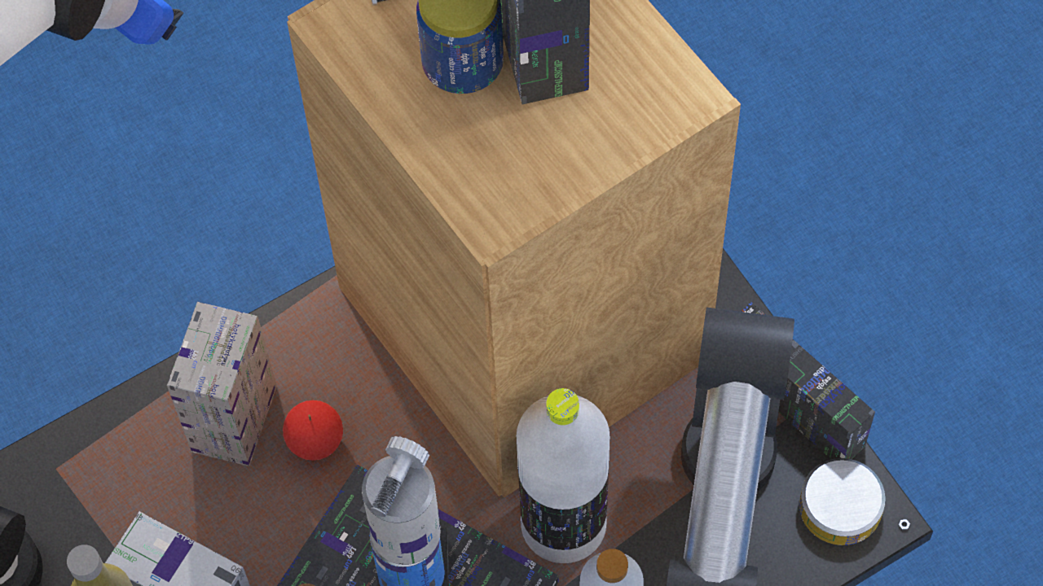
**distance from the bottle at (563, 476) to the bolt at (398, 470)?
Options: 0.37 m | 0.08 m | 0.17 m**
0.17 m

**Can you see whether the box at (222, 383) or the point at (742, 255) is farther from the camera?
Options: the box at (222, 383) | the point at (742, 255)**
the point at (742, 255)

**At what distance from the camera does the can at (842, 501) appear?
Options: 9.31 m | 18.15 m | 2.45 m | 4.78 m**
2.45 m

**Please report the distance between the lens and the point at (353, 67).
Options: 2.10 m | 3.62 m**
2.10 m

